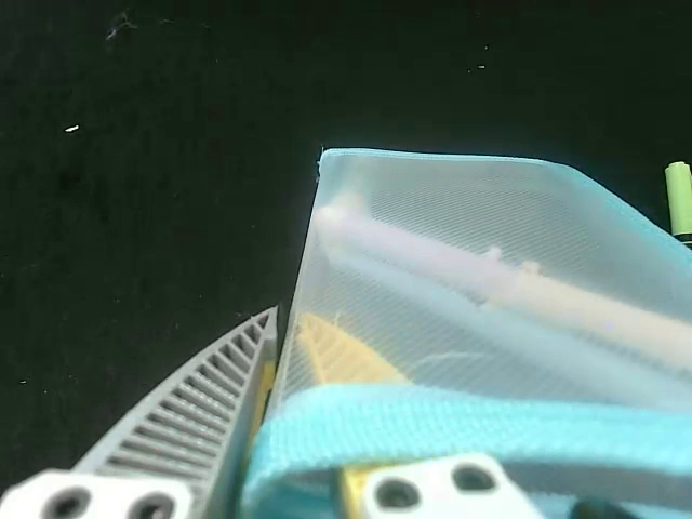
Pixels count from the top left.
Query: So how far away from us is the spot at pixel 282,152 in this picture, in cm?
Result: 24.9 cm
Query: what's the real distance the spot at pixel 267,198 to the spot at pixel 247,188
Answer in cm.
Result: 1.1 cm
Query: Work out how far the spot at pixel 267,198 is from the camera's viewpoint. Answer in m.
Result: 0.244 m
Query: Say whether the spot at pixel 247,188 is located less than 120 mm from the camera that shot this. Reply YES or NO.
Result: NO
